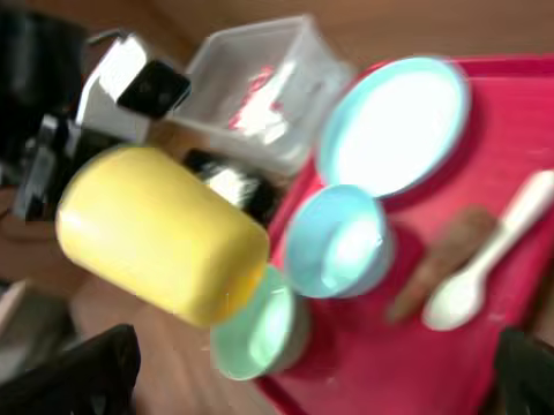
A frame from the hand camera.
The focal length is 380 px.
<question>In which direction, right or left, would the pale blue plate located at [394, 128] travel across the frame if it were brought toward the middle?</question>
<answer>left</answer>
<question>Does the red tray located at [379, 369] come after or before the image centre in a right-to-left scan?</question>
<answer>before</answer>
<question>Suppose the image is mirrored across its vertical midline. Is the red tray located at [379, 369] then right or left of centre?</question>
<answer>left</answer>
